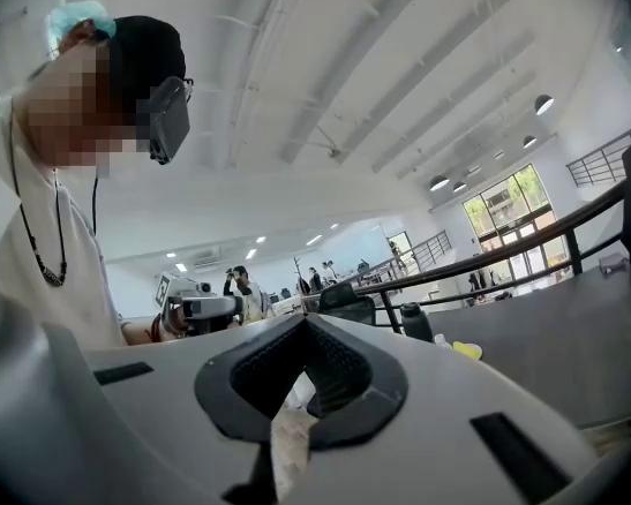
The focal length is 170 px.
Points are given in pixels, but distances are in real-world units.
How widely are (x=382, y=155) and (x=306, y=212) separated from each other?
280.5 centimetres

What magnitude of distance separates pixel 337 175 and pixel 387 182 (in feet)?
6.27

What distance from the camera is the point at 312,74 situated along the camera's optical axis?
1.52 m

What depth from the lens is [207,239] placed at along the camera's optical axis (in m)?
2.18

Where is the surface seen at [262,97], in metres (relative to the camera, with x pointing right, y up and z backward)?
(-0.650, 1.908, -1.626)

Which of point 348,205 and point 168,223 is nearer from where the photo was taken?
point 168,223

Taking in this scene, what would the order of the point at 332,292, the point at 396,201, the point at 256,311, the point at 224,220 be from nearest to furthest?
the point at 332,292 < the point at 256,311 < the point at 224,220 < the point at 396,201

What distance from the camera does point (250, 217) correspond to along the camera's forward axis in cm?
256.8

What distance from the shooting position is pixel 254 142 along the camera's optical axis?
7.631 ft

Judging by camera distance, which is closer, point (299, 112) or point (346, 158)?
point (299, 112)

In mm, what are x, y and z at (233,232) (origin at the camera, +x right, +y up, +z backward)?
(-1190, 278, -2385)

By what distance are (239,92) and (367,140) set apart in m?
2.85

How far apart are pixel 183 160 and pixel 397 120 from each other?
400.1cm

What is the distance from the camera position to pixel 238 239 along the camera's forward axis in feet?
7.99

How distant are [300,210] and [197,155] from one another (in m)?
1.90

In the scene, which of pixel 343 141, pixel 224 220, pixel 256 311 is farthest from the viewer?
pixel 343 141

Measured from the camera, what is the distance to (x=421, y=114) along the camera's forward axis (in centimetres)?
276.4

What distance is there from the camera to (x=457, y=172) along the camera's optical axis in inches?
184.64

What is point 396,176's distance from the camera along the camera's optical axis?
16.543 feet

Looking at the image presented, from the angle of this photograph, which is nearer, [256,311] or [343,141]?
[256,311]

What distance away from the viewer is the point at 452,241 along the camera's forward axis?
5690 mm

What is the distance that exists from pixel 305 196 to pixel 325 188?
0.58 metres

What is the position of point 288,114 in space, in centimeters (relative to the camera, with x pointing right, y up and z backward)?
(-37.2, 197.9, -206.0)
